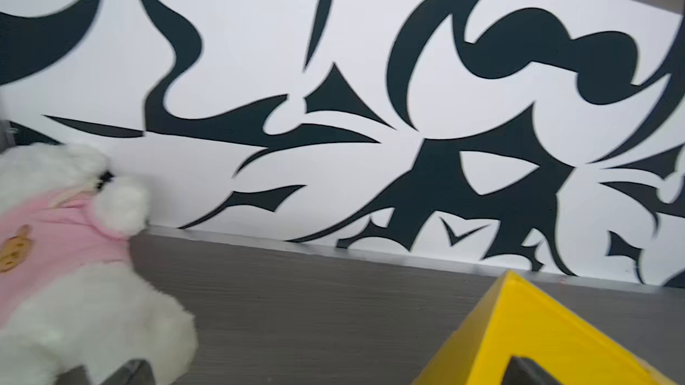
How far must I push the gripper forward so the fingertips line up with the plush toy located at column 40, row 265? 17.3 centimetres
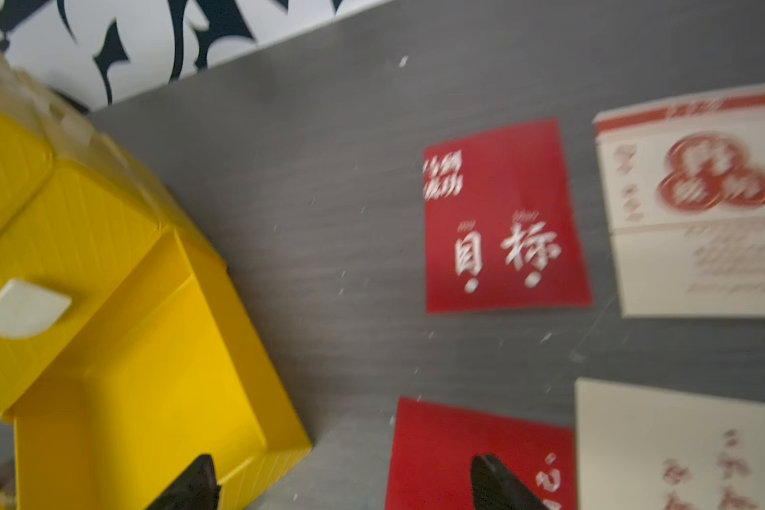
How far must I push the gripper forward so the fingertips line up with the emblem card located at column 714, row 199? 13.1 centimetres
